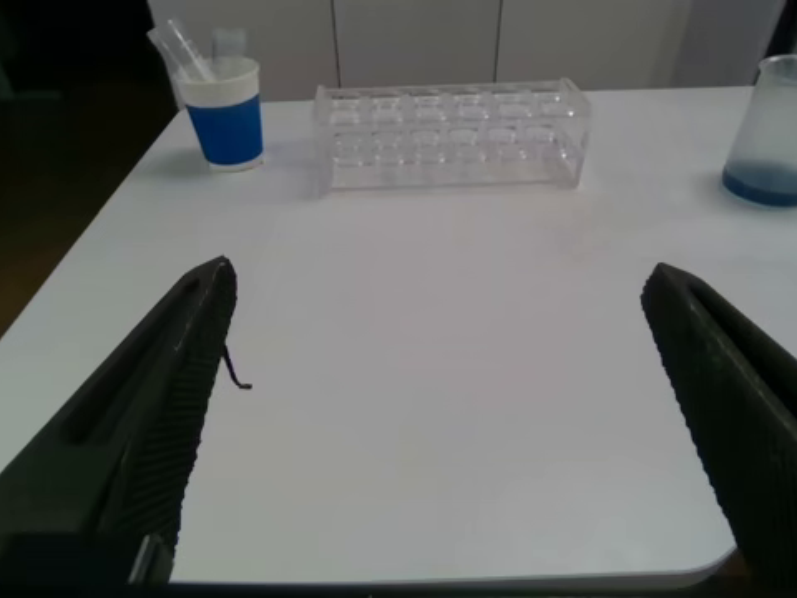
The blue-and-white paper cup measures 64 mm across.
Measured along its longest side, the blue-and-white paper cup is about 103 mm.
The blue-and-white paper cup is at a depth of 483 mm.
